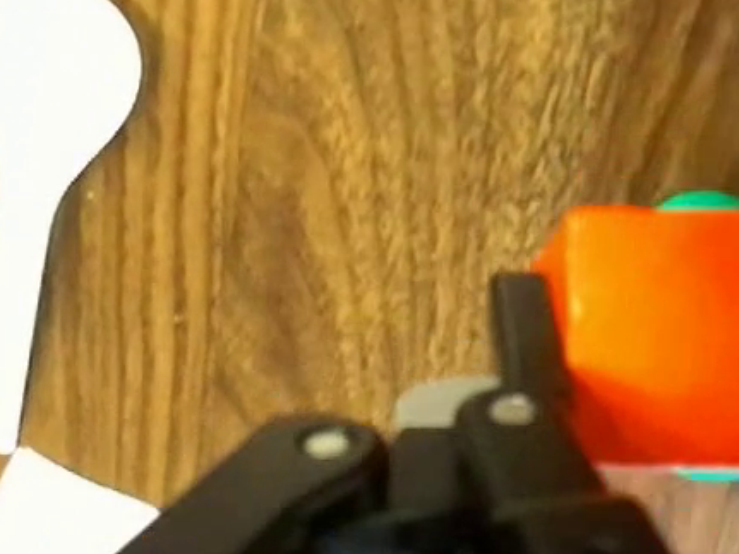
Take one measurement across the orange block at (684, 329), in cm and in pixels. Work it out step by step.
Physical span ≈ 2.9 cm
Edge pixels: (684, 211), (684, 465)
Apparent span = 465 - 211 = 254 px
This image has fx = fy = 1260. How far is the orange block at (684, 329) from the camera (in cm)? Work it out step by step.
Depth = focal length * physical span / apparent span = 1260 * 2.9 / 254 = 14.4 cm
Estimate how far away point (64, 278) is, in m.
0.307
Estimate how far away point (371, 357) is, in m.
0.309
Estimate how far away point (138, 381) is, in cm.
32.3
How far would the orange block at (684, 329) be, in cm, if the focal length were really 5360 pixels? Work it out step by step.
Depth = focal length * physical span / apparent span = 5360 * 2.9 / 254 = 61.2 cm
